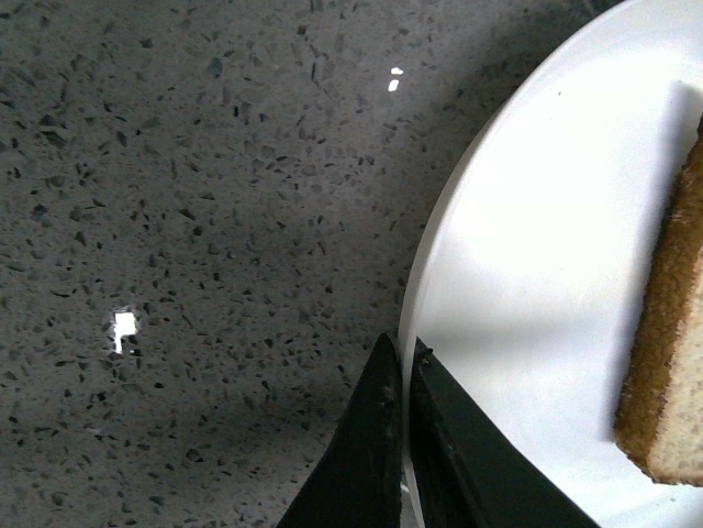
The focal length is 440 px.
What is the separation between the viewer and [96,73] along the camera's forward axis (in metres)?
0.09

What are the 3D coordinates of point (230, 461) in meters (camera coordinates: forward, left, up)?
(0.104, 0.029, -0.045)

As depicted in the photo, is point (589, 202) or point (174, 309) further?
point (589, 202)

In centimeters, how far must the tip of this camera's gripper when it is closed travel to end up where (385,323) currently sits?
1.0

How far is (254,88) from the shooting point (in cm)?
9.4

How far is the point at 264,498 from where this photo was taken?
10.8 cm

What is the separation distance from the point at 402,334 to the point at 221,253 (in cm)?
4.3

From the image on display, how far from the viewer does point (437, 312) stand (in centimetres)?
10.7

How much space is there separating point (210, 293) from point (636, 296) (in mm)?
117

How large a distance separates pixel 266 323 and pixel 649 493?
0.445ft

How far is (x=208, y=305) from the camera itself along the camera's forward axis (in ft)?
0.32

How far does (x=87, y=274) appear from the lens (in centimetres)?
8.9

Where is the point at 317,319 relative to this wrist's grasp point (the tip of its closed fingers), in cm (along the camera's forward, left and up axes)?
(0.4, 1.8, 0.7)

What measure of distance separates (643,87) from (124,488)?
0.16 m

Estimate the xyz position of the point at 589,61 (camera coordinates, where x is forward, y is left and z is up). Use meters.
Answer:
(0.108, -0.059, 0.052)

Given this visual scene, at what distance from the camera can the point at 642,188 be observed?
121mm

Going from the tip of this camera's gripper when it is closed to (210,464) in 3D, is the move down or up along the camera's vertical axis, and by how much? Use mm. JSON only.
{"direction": "down", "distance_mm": 27}

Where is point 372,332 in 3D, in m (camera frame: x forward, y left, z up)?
(0.110, -0.005, -0.016)

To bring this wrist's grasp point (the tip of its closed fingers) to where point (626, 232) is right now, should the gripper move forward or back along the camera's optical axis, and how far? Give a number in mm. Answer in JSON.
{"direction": "forward", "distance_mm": 20}

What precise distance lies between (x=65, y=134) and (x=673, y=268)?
15.0 centimetres

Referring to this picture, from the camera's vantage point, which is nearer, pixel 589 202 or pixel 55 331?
pixel 55 331

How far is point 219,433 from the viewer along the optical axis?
102 millimetres

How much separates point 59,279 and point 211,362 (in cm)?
3.5

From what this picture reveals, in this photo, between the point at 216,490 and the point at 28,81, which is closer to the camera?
the point at 28,81

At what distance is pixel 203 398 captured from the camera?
0.327 ft
